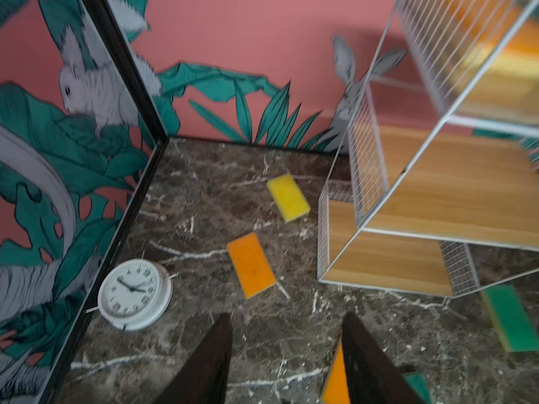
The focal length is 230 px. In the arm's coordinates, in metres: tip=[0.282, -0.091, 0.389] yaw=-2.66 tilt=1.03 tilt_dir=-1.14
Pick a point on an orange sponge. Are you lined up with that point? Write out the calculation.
Orange sponge: pixel (256, 276)
Going straight down, the gripper lands at: (268, 342)
Gap right in the picture ≈ -0.028 m
Gap up in the picture ≈ 0.108 m
Picture right, in the arm's axes = (cos(yaw), sin(yaw)) = (cos(-2.66), sin(-2.66)) = (-0.886, -0.463)
Picture up, in the arm's axes = (-sin(yaw), cos(yaw)) = (0.463, -0.886)
Move = gap right × picture right + gap up × picture up = -0.028 × (-0.886, -0.463) + 0.108 × (0.463, -0.886) = (0.075, -0.083) m
Target = tip + move = (0.282, -0.091) + (0.075, -0.083) = (0.357, -0.174) m
Distance to move = √(0.075² + (-0.083)²) = 0.112 m
Lined up (within 0.02 m)? 0.112 ≥ 0.02, so no
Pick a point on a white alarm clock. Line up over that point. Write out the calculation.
White alarm clock: pixel (135, 292)
Going straight down, the gripper lands at: (268, 342)
Gap right in the picture ≈ -0.245 m
Gap up in the picture ≈ 0.074 m
Picture right, in the arm's axes = (cos(yaw), sin(yaw)) = (cos(-2.66), sin(-2.66)) = (-0.886, -0.463)
Picture up, in the arm's axes = (-sin(yaw), cos(yaw)) = (0.463, -0.886)
Move = gap right × picture right + gap up × picture up = -0.245 × (-0.886, -0.463) + 0.074 × (0.463, -0.886) = (0.251, 0.048) m
Target = tip + move = (0.282, -0.091) + (0.251, 0.048) = (0.533, -0.043) m
Distance to move = √(0.251² + 0.048²) = 0.256 m
Lined up to begin with (within 0.02 m)? 0.256 ≥ 0.02, so no
